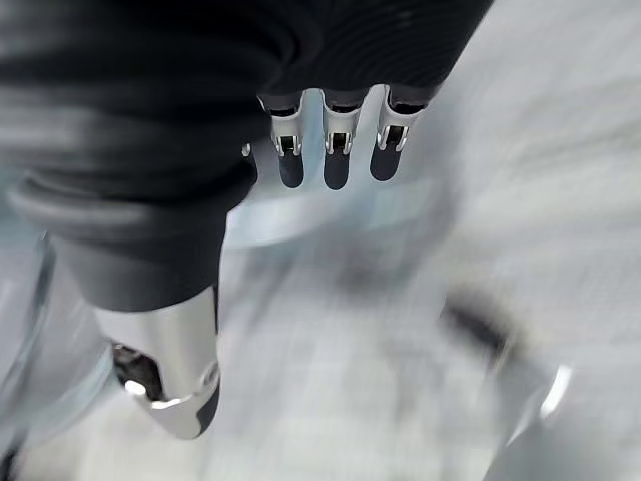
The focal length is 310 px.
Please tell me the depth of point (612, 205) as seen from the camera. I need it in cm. approximately 49.1 centimetres
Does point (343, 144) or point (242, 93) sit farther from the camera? point (343, 144)
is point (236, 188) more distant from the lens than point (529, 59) no
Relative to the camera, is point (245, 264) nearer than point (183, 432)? no
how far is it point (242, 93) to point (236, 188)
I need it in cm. approximately 1.9 centimetres
